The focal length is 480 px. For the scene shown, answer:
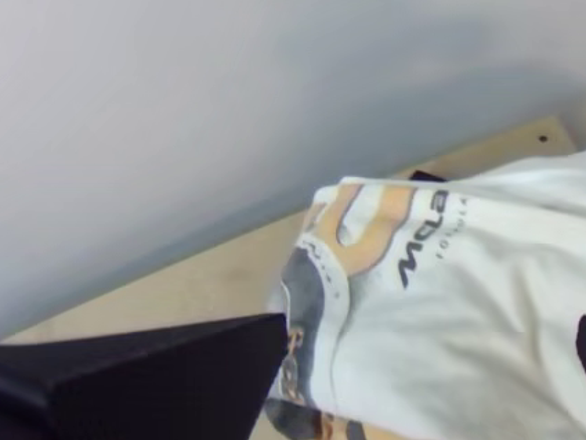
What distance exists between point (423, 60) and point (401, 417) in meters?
0.31

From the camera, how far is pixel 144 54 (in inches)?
13.67

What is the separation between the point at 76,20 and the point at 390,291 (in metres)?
0.29

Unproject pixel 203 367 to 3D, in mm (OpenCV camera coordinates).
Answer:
(-17, 25, 80)

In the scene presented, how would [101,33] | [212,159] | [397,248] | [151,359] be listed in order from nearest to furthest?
[151,359], [397,248], [101,33], [212,159]

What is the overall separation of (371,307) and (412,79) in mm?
258

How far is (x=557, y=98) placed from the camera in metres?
0.45

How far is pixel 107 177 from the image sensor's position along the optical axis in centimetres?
44.0

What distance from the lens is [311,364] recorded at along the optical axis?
8.58 inches

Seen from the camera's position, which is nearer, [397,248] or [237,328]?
[237,328]

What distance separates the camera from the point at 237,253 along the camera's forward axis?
441mm

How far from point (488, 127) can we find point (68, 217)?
46.2 centimetres

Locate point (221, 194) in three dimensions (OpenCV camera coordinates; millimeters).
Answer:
(-74, -25, 485)

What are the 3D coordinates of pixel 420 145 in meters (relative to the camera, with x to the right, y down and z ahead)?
(0.131, -0.077, 0.477)

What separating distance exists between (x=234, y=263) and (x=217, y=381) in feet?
1.17

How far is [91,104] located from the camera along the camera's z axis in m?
0.37

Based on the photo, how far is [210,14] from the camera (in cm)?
33.0

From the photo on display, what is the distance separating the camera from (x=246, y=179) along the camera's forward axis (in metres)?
0.47

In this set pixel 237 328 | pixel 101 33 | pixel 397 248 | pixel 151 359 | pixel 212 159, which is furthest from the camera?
pixel 212 159

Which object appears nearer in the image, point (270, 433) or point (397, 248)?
point (397, 248)

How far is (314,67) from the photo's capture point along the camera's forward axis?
0.38 m

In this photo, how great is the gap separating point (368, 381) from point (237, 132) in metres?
0.28
